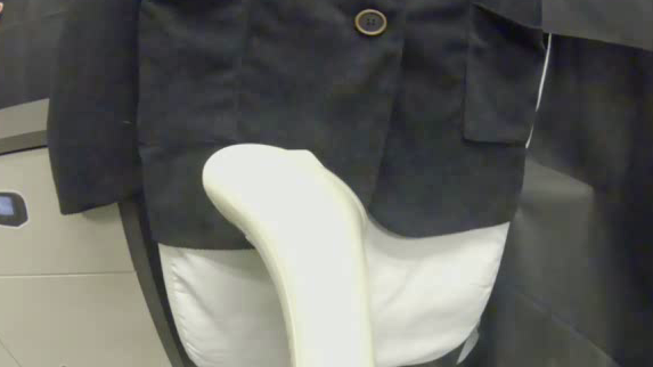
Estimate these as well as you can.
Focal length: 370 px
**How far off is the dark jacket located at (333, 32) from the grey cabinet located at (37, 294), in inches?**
17.2in.

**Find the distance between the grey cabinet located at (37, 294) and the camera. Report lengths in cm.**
31.1cm.

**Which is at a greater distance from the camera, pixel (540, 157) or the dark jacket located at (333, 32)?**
Pixel (540, 157).

